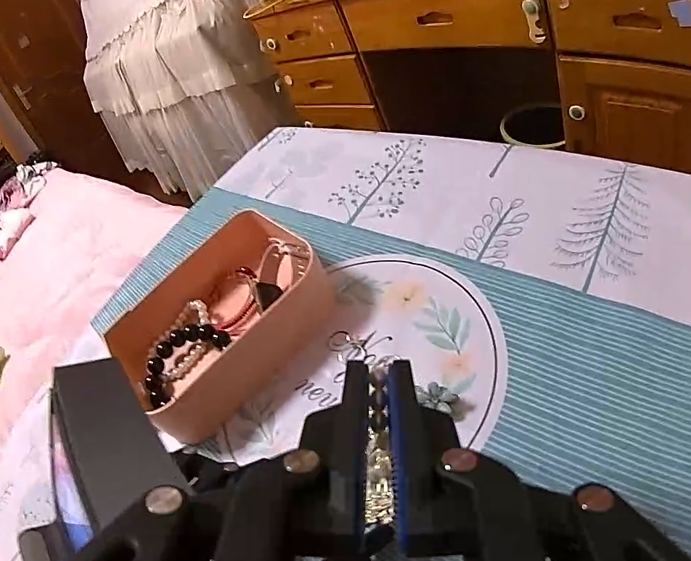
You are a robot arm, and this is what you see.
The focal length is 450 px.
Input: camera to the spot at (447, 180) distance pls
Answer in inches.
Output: Roughly 14.8 in from the viewpoint.
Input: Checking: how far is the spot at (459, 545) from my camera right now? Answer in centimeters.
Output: I'd estimate 7.0 cm.
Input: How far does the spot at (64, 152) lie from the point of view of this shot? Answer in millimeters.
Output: It's 2733 mm away.
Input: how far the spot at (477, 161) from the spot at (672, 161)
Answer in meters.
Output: Roughly 0.611 m.
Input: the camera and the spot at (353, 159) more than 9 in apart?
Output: yes
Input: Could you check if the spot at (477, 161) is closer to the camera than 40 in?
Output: yes
